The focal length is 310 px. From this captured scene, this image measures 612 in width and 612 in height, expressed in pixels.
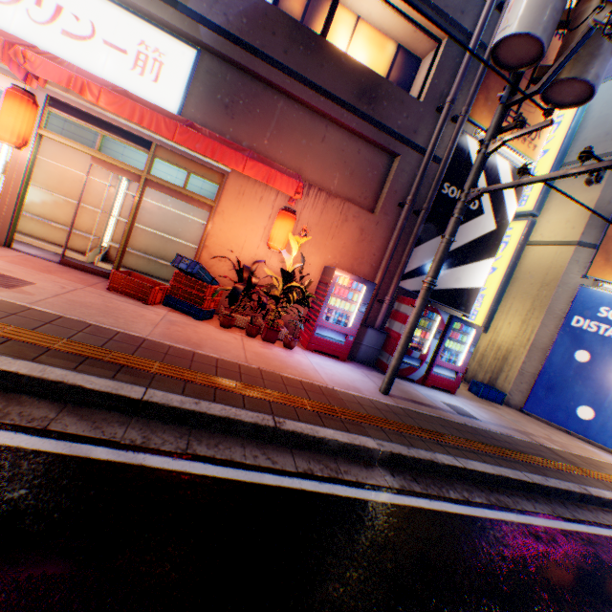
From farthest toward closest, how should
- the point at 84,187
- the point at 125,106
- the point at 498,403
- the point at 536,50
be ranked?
the point at 498,403
the point at 84,187
the point at 125,106
the point at 536,50

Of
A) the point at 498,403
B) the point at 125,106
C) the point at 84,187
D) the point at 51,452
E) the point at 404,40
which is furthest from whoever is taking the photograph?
the point at 498,403

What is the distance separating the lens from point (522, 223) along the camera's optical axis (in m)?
11.5

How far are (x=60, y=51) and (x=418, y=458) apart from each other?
952 centimetres

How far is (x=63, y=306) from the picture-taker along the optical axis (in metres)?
4.39

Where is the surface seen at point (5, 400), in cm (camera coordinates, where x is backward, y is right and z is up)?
(-253, -248, -78)

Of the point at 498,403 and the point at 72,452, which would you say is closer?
the point at 72,452

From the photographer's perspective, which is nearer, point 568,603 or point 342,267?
point 568,603

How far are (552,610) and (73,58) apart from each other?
34.6ft

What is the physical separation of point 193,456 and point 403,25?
10.4 metres

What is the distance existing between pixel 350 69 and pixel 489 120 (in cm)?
395

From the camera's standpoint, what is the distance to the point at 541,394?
9727 mm

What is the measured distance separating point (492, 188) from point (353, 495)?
17.1 ft

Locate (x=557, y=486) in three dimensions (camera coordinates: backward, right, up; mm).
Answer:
(-4762, 3921, -2805)

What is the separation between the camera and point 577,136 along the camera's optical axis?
1099 cm

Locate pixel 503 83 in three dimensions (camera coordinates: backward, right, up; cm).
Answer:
(-798, 515, 580)

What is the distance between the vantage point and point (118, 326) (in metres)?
4.42

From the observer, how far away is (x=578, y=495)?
491 cm

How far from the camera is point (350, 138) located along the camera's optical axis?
772 centimetres

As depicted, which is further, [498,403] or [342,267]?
[498,403]

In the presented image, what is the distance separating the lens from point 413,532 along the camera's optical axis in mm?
2842

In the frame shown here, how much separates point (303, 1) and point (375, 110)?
325cm

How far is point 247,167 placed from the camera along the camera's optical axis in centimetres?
608
